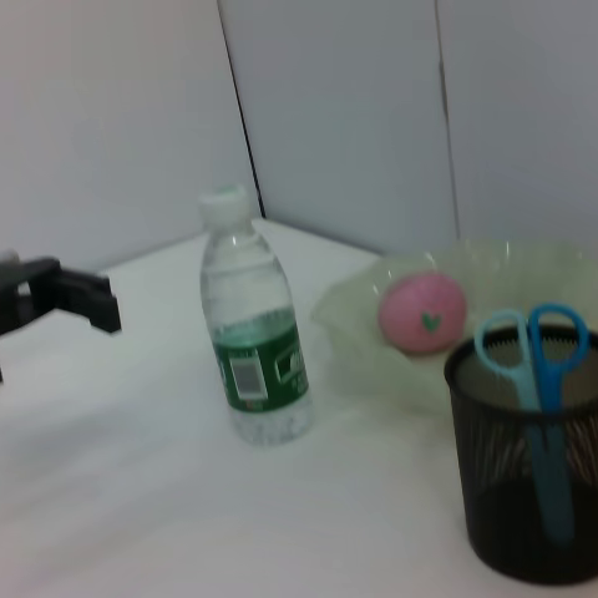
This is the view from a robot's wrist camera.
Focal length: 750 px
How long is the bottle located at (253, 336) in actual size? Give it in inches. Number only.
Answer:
7.0
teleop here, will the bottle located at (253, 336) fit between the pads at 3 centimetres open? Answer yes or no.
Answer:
no
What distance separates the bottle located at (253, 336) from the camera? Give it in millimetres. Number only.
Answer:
488
